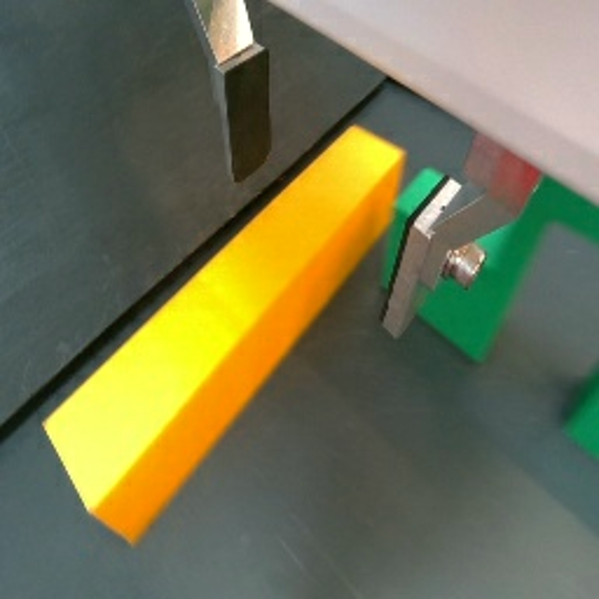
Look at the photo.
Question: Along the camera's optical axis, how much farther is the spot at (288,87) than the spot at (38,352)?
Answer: 0.076m

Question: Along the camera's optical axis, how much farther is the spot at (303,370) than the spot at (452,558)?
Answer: 0.045m

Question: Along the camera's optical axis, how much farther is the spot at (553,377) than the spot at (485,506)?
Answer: 0.026m

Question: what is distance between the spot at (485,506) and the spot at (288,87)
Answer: 0.221m

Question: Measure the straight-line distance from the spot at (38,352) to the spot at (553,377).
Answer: 0.252m

